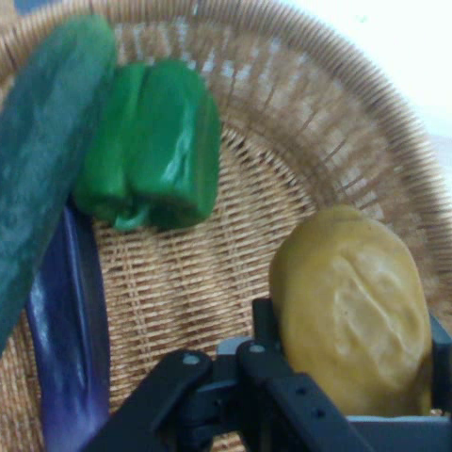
Where in the image do you see the wicker basket, and how far from the camera (in meters)? Answer: (356, 142), 0.30 metres
Locate a green bell pepper and estimate the distance from the camera (meters). Answer: (150, 142), 0.27 metres
Point to the dark green cucumber, then give the depth in meters. Answer: (12, 217), 0.23 metres
At which pixel can you see a purple eggplant, and how far away, in meters? Answer: (70, 348), 0.28 metres
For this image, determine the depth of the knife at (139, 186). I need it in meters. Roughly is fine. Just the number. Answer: No knife in this image.
